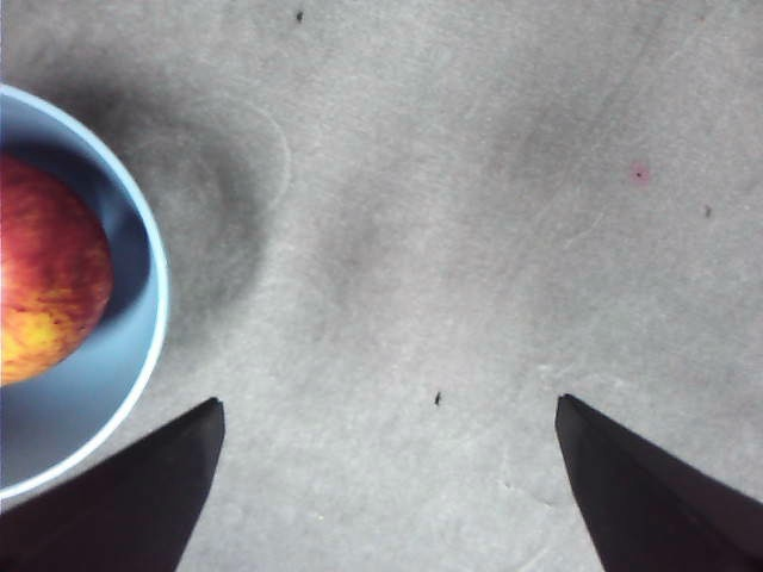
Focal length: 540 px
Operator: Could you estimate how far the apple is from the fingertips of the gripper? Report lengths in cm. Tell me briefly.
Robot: Around 10.2 centimeters to the apple.
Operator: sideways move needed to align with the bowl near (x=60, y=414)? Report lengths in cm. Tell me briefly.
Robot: Maybe 11.2 centimeters to the left.
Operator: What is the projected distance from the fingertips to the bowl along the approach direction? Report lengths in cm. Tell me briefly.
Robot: The bowl: 5.0 centimeters.
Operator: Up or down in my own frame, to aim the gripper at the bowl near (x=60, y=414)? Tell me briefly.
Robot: Go down.
